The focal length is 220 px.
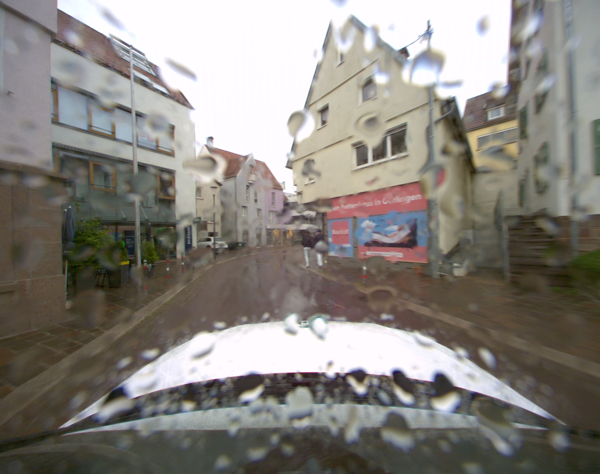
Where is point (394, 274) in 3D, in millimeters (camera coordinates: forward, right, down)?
(8152, 3261, 1386)

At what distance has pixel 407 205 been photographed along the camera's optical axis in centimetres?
825

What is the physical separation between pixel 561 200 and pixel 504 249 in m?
1.74

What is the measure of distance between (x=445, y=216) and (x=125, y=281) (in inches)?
408

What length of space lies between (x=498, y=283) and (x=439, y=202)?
9.46 ft

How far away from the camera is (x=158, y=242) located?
55.9 ft

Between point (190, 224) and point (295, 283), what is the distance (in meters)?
12.3

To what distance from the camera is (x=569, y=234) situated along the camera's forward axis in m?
5.60

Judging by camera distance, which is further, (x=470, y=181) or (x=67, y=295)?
(x=470, y=181)

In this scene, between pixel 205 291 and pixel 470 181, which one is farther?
pixel 470 181

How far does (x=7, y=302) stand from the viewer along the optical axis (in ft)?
11.3

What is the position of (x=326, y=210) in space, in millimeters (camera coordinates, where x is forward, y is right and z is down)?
(11373, 1119, -1280)

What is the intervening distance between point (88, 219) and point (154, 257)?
3.79 metres

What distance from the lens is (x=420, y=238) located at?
26.2 feet

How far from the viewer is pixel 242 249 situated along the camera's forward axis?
1088 inches

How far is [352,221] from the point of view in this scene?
10178 mm

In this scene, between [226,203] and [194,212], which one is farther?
[226,203]

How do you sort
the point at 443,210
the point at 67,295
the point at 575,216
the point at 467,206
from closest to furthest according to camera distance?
the point at 67,295
the point at 575,216
the point at 443,210
the point at 467,206

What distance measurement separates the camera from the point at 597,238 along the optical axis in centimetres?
538

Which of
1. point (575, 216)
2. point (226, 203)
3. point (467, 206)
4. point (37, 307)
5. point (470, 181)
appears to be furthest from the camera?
point (226, 203)

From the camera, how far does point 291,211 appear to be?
2257 inches

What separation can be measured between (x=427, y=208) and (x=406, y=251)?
1705 millimetres

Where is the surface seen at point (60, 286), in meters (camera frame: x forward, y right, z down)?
(3.96, -4.31, 0.89)
